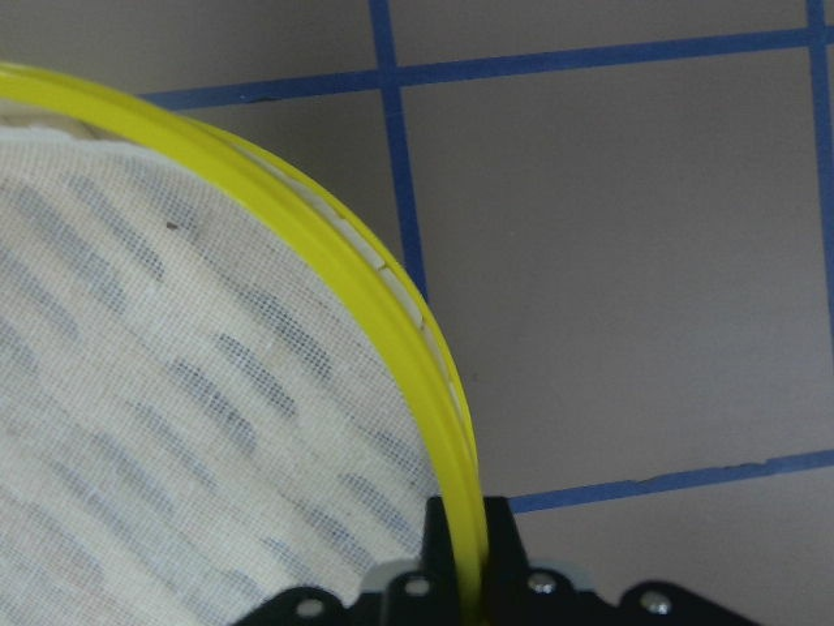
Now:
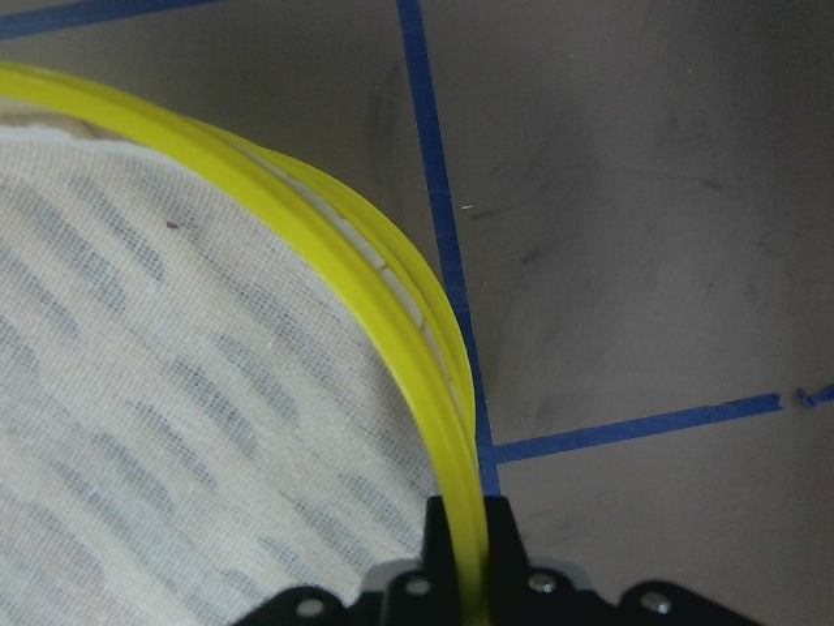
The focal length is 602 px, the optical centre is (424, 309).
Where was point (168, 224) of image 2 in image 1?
moved
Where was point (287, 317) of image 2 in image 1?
moved
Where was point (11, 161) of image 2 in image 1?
moved
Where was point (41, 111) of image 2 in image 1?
moved
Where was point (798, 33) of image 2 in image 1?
hidden
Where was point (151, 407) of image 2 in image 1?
moved
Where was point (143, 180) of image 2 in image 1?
moved
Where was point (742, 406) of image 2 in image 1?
hidden
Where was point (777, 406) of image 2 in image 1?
hidden
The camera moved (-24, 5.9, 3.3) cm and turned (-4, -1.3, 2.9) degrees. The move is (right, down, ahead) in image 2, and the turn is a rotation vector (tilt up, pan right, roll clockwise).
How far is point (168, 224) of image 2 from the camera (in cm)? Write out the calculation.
Same point in image 1: it moved, so can't triangulate
Estimated depth: about 15.0 cm
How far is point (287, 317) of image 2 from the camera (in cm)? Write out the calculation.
Same point in image 1: it moved, so can't triangulate
Estimated depth: about 15.4 cm
